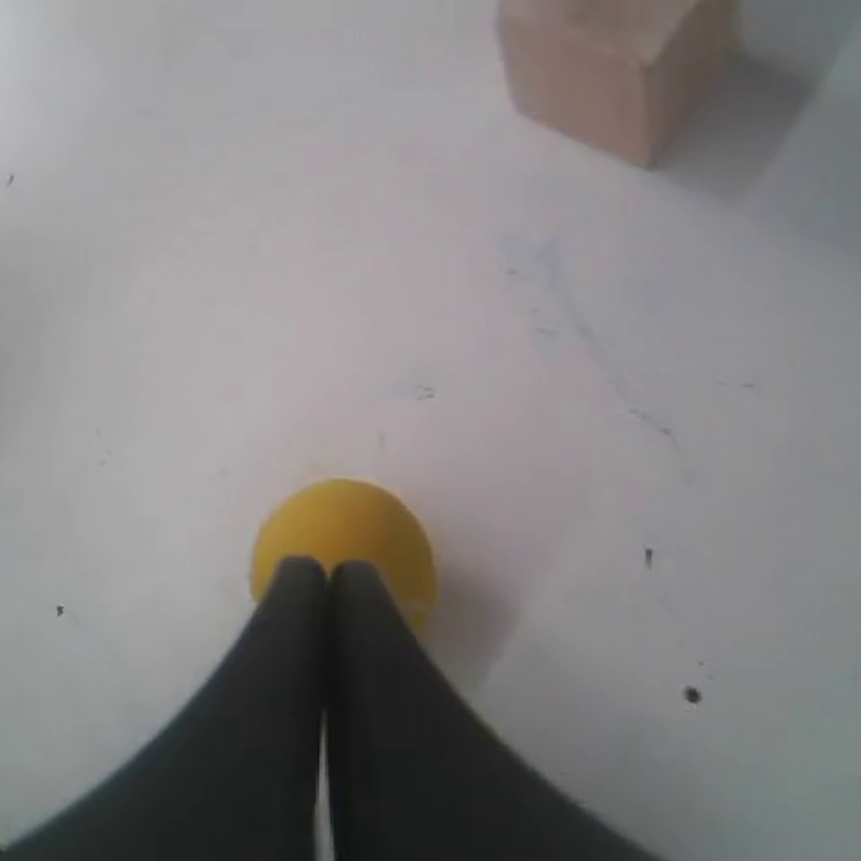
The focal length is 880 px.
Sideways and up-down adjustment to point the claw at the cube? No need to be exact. right by 10 cm, then up by 7 cm
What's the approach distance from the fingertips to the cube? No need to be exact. ~21 cm
